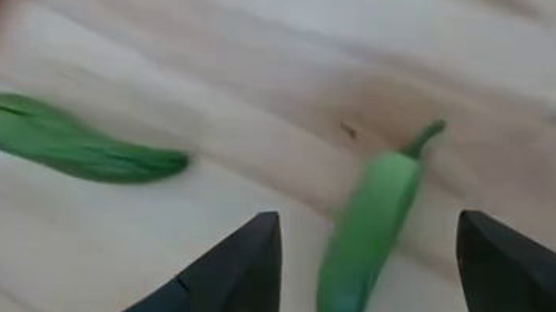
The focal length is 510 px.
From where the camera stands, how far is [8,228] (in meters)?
0.143

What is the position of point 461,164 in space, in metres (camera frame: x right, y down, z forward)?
(0.045, 0.002, 0.122)

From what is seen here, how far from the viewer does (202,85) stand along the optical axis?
0.430 ft

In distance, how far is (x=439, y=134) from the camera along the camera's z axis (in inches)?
4.81

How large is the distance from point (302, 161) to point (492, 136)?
0.156 ft

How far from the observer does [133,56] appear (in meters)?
0.134

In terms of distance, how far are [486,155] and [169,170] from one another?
7.9cm

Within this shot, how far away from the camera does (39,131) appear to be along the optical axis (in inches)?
5.27

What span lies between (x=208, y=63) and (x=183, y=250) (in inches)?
1.93

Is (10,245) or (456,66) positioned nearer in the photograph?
(456,66)

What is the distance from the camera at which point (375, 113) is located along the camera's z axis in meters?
0.124

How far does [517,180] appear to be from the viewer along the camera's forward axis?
4.72 inches

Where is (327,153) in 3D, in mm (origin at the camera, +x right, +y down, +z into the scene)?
(13, -1, 127)

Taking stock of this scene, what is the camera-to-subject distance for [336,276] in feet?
0.420

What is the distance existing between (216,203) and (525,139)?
0.259ft

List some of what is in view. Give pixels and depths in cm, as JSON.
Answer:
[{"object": "green pod", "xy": [66, 139], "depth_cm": 13.3}, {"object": "small green chili", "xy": [366, 248], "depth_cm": 12.6}]

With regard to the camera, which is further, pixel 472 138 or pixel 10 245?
pixel 10 245

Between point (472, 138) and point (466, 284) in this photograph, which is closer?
point (466, 284)
